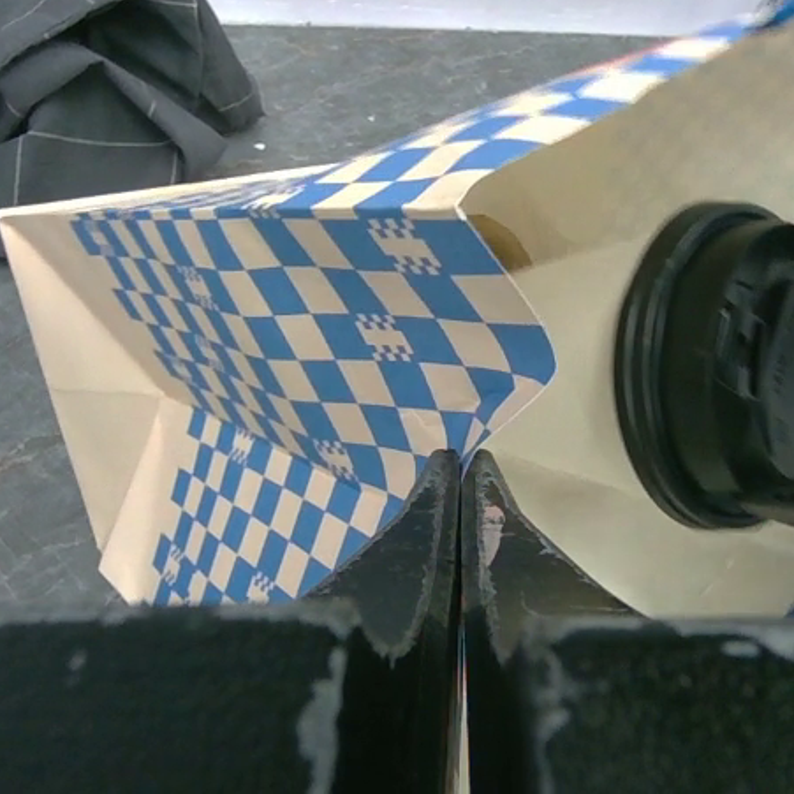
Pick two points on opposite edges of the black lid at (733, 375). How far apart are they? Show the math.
True size ≈ 8.1 cm
Endpoints: (733, 205), (733, 525)
Size in pixels = 525 - 205 = 320 px
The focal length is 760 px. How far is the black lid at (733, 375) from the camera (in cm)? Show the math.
Distance = focal length × true size / size in pixels = 760 × 8.1 / 320 = 19.2 cm
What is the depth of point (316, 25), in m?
0.646
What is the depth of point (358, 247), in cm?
15.2
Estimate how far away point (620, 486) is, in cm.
19.1
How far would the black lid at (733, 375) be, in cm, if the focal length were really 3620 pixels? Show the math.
Distance = focal length × true size / size in pixels = 3620 × 8.1 / 320 = 91.6 cm
